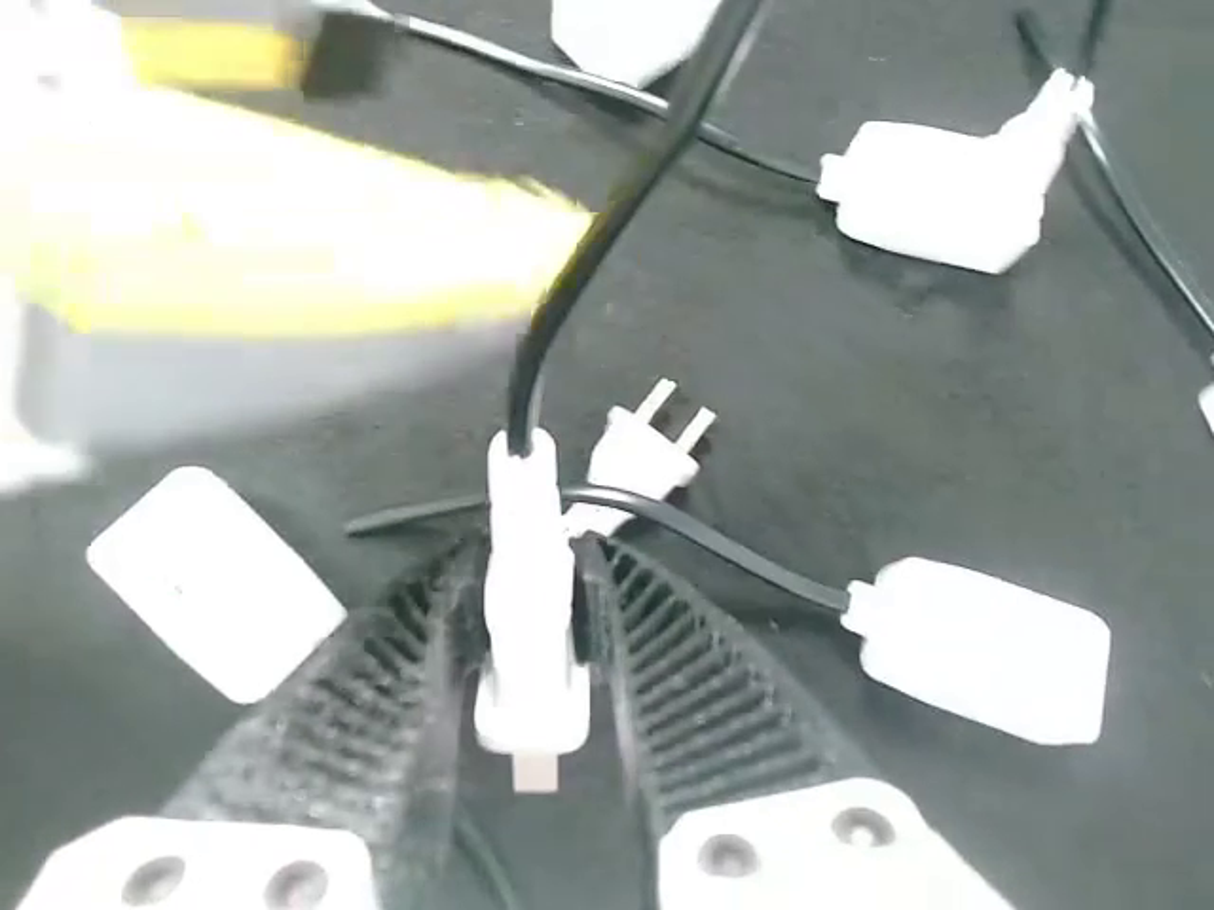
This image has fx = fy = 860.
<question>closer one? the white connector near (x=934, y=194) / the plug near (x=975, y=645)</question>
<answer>plug</answer>
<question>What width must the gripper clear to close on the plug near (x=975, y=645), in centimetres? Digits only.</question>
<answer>3.1</answer>
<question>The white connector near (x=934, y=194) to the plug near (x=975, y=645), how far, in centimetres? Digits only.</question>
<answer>11.9</answer>
